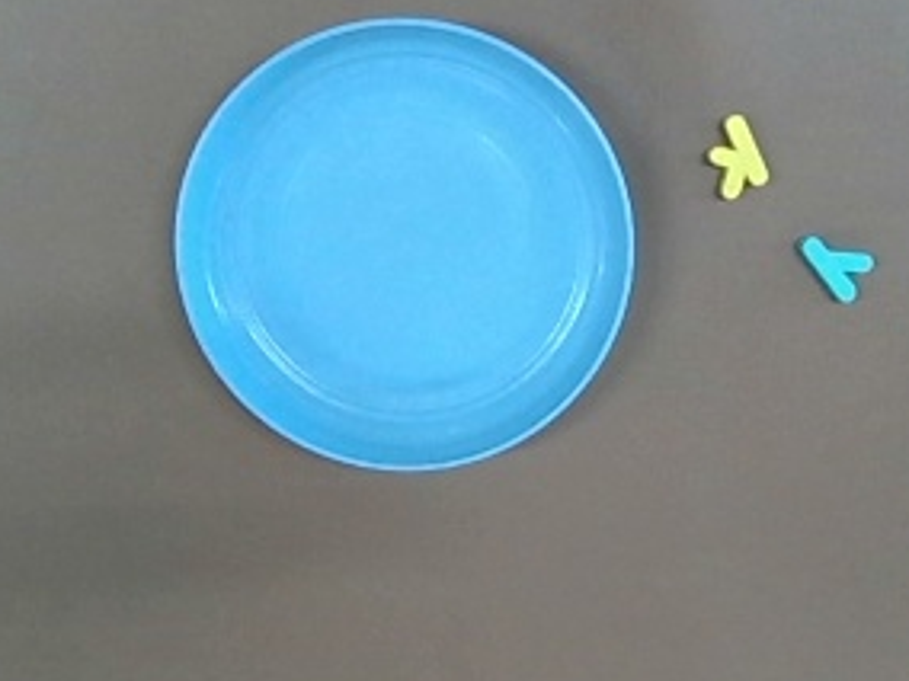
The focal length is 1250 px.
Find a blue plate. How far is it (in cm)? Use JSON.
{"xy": [408, 241], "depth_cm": 55.4}
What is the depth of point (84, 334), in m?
0.566
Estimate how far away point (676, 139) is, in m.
0.553
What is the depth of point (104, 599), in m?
0.588
